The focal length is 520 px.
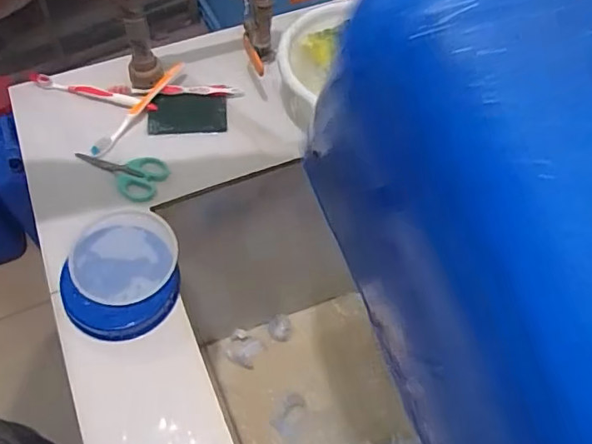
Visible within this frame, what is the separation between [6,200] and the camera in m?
1.331

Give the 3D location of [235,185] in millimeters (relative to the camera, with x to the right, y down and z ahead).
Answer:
(-79, -47, 664)

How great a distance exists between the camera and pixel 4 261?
146.6cm

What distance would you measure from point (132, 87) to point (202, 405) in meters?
0.417

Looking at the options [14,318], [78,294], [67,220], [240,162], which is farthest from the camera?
[14,318]

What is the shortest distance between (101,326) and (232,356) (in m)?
0.441

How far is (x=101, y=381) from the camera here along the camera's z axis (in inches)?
19.36

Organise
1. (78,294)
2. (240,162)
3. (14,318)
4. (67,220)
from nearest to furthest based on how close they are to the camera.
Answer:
(78,294) < (67,220) < (240,162) < (14,318)

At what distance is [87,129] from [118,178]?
0.092m

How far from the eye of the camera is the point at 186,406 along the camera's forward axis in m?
0.482

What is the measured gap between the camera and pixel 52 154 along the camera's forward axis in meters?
0.641

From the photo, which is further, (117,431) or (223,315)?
(223,315)

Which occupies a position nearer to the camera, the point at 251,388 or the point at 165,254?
the point at 165,254

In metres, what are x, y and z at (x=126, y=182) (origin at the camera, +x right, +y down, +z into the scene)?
(-0.207, -0.048, 0.615)

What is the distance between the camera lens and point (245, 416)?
88.0 centimetres

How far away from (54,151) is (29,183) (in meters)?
0.065

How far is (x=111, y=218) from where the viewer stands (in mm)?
561

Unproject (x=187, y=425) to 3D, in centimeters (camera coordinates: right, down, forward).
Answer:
(-9.9, 18.3, 47.1)

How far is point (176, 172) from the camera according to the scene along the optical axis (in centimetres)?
62.6

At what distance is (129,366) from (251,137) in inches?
12.41

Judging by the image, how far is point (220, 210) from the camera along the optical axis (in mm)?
692

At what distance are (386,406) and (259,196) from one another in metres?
0.441
